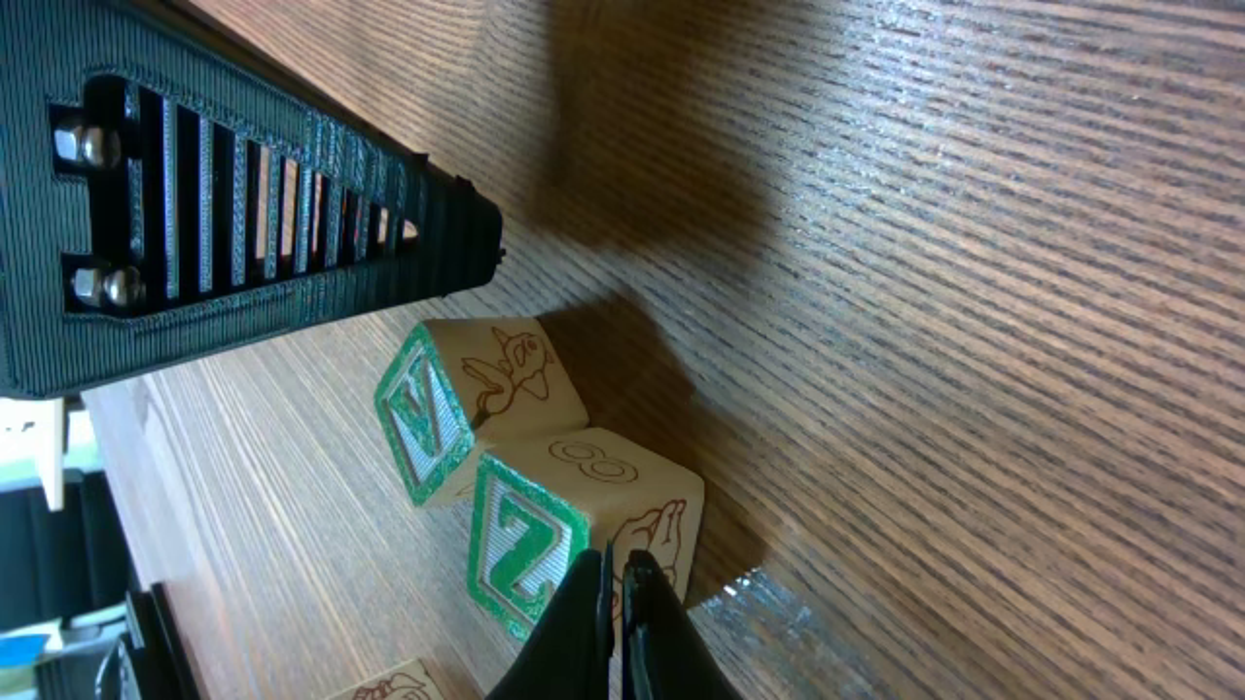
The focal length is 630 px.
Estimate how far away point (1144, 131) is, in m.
0.073
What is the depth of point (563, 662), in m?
0.061
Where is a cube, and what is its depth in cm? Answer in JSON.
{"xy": [473, 389], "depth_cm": 12.2}
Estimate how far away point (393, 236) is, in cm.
11.4
